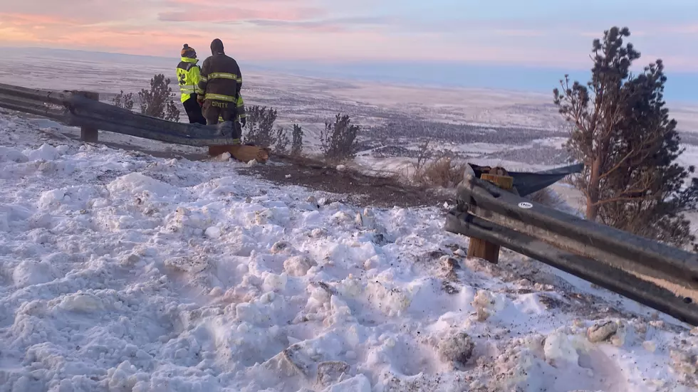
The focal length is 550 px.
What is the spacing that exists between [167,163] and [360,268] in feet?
11.9

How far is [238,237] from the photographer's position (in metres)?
4.34

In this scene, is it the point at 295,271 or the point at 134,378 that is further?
the point at 295,271

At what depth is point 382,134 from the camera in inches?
1421

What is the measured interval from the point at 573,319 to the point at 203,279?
2331 mm

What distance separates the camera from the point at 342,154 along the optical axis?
718 inches

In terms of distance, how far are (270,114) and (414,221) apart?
16.9 m

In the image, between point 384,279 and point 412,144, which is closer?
point 384,279

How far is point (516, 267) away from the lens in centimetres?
432

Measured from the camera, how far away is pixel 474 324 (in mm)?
3148

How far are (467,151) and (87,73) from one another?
4423cm

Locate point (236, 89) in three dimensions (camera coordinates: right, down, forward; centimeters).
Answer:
(-192, -183, 938)

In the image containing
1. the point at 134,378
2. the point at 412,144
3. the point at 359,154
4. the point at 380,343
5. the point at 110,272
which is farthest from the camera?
the point at 412,144

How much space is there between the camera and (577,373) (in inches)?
105

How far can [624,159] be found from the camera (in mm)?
14836

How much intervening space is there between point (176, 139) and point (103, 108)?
1.22 metres

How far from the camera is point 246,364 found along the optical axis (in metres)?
2.81

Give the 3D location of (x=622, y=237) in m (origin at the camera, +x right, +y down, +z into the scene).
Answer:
(1.68, 0.26, 3.38)

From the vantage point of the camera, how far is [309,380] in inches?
105

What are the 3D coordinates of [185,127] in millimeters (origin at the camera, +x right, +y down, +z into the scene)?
(-2596, -1086, 8703)

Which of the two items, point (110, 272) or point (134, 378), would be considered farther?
point (110, 272)

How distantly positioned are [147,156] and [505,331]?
239 inches

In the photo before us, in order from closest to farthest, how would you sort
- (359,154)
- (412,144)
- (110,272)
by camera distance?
(110,272), (359,154), (412,144)
